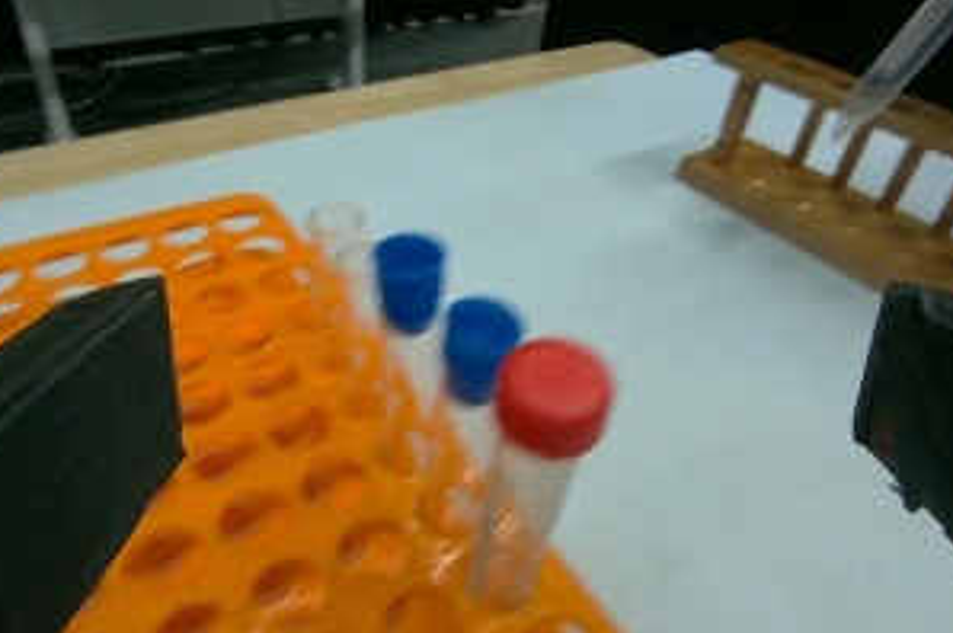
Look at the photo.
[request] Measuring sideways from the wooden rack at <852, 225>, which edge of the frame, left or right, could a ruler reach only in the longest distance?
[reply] left
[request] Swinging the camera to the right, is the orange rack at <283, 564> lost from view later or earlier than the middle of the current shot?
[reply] earlier
